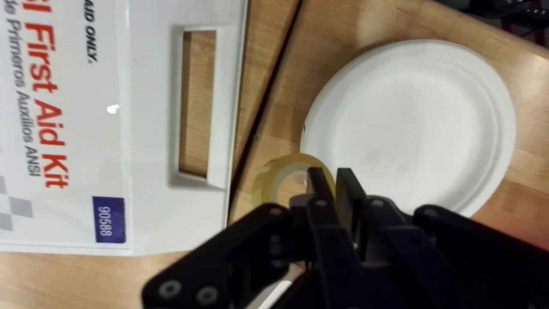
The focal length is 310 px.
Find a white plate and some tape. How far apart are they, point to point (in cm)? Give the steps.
White plate: pixel (407, 124), depth ≈ 23.2 cm
Tape: pixel (274, 169), depth ≈ 17.7 cm
Gap in the image plane ≈ 10.2 cm
Depth gap = 23.2 − 17.7 = 5.5 cm
Total distance = √(gap in the image plane² + depth gap²) = √(10.2² + 5.5²) = 11.6 cm
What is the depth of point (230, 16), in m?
0.198
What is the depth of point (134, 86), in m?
0.192
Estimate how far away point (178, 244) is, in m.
0.242
